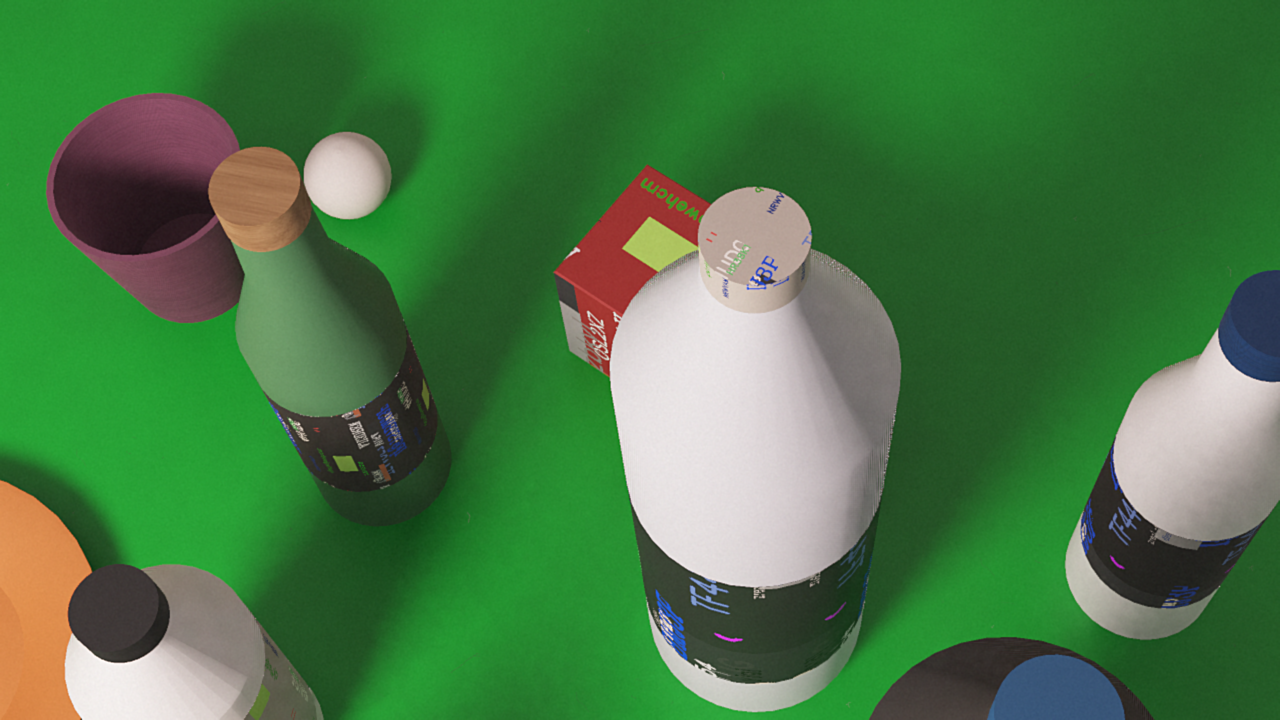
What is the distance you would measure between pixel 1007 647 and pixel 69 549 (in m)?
0.439

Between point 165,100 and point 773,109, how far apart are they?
27.9 centimetres

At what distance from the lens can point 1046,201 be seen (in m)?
0.844

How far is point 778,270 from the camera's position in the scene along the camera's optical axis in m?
0.483

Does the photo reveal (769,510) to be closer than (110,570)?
Yes

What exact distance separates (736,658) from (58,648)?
28.8cm

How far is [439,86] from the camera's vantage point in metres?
0.891

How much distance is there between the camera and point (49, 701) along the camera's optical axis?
754 mm

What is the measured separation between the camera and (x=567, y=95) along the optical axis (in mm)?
884

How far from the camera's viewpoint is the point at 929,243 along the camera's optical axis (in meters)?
0.838

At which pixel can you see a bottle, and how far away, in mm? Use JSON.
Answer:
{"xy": [755, 452], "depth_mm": 528}

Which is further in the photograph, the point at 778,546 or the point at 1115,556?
the point at 1115,556

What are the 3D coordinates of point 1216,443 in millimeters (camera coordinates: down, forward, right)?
(27, 605, 189)

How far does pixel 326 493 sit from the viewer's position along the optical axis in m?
0.776

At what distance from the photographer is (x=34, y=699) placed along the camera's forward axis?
2.484 ft

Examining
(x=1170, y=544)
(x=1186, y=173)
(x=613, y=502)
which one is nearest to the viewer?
(x=1170, y=544)

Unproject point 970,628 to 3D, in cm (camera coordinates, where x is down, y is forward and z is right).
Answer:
(11.0, 75.8, 13.6)
